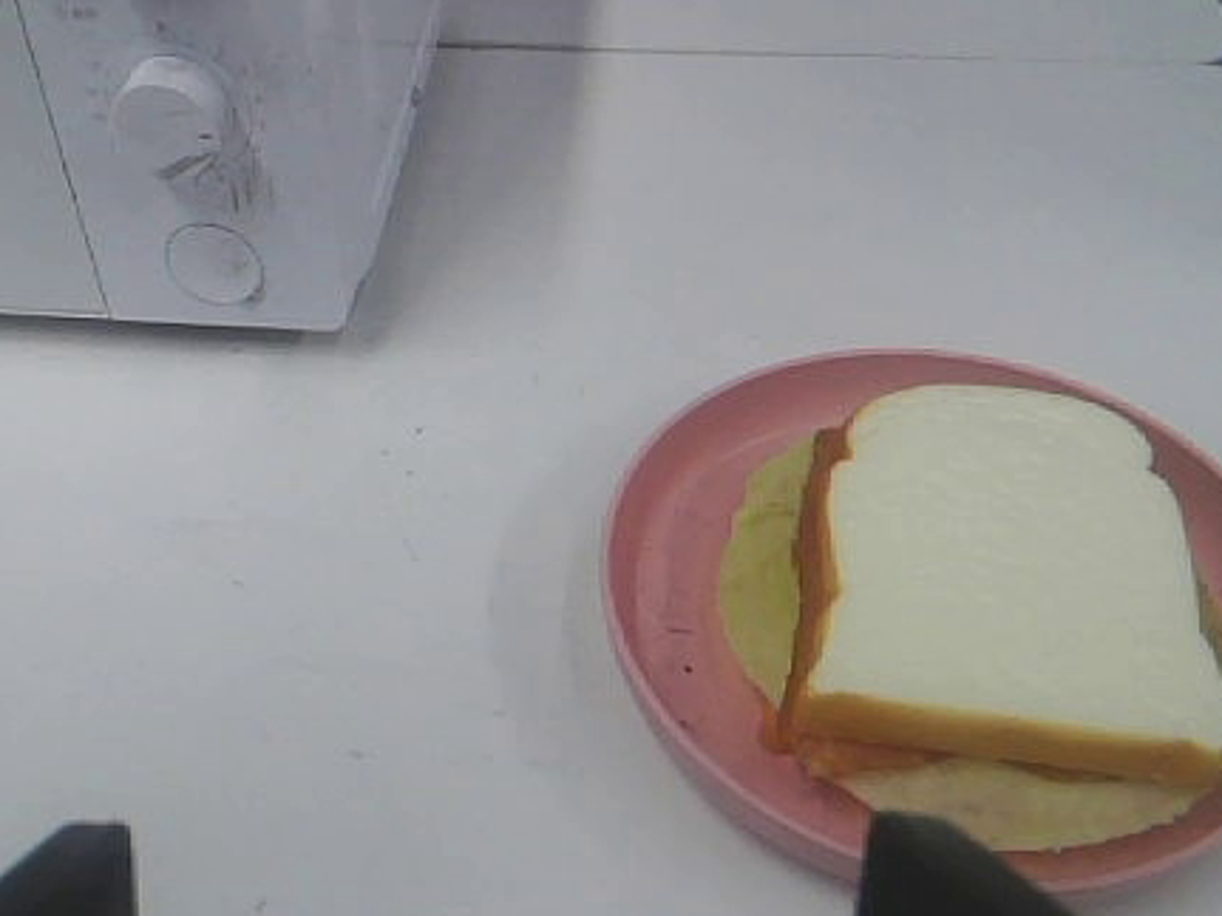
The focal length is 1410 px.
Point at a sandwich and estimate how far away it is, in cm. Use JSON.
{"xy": [999, 648], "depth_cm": 38.3}
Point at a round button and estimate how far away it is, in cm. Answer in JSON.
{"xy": [214, 265], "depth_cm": 51.8}
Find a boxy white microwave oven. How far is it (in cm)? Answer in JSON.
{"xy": [100, 123], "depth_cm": 47.8}
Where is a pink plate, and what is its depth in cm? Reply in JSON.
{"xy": [684, 486], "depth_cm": 47.4}
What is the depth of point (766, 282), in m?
0.575
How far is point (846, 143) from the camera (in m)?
0.641
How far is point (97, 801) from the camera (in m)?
0.419
